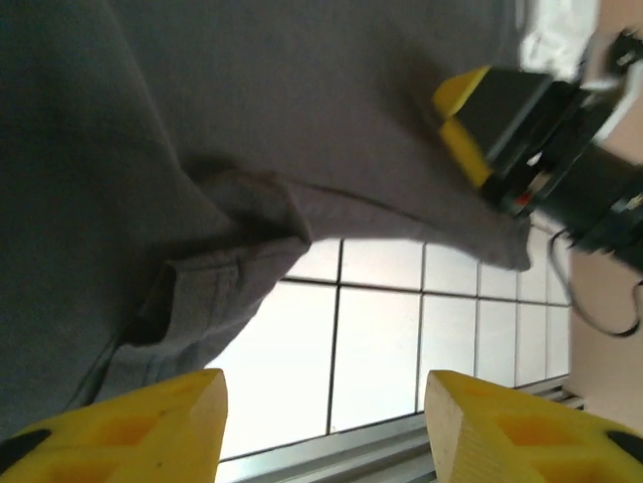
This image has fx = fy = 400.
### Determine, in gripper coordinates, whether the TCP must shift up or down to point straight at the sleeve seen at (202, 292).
down

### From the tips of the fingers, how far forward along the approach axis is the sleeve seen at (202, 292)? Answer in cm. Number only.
8.5

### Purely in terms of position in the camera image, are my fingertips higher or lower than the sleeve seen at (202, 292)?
lower

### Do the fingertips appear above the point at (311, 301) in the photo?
no

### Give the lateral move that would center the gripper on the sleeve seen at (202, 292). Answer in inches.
left: 2.2

